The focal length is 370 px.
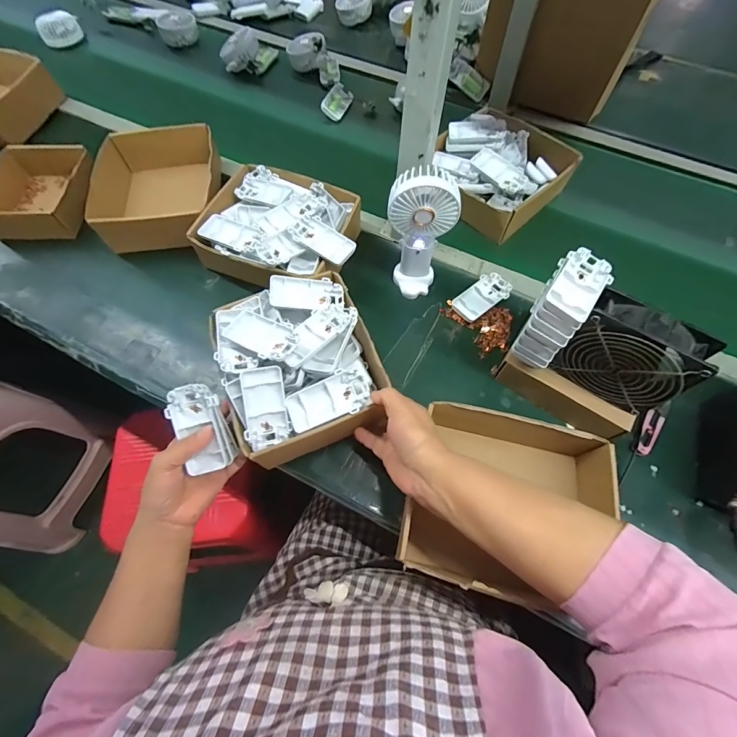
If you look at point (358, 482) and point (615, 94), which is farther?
point (615, 94)

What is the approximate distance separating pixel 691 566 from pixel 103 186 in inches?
35.81

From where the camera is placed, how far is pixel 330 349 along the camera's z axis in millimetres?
443

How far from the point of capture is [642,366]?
1.262 ft

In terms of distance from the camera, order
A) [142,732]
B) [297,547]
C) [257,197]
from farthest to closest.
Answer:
1. [257,197]
2. [297,547]
3. [142,732]

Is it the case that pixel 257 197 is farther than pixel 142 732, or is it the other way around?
pixel 257 197

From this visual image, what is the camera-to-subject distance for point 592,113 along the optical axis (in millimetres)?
764

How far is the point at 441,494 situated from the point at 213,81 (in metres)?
1.01

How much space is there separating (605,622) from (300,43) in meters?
1.11

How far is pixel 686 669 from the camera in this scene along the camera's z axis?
210mm

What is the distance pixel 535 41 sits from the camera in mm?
711

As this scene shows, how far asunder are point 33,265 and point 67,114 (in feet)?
1.33

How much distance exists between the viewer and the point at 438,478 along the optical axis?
31.8 centimetres

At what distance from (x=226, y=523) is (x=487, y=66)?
1.06m

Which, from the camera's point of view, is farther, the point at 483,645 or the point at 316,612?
the point at 316,612

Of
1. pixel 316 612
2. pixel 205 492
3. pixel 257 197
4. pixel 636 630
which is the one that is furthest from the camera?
pixel 257 197

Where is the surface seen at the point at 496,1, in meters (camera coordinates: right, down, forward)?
(0.238, -0.683, 0.684)

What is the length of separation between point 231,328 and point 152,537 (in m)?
0.24

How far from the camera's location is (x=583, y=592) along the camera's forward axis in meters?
0.27

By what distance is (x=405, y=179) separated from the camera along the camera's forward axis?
432 mm

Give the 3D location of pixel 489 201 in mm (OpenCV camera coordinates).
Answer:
(214, -296, 652)

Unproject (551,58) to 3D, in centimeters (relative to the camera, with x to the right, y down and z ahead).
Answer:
(35.4, -59.9, 71.0)

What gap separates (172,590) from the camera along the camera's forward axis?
378 millimetres
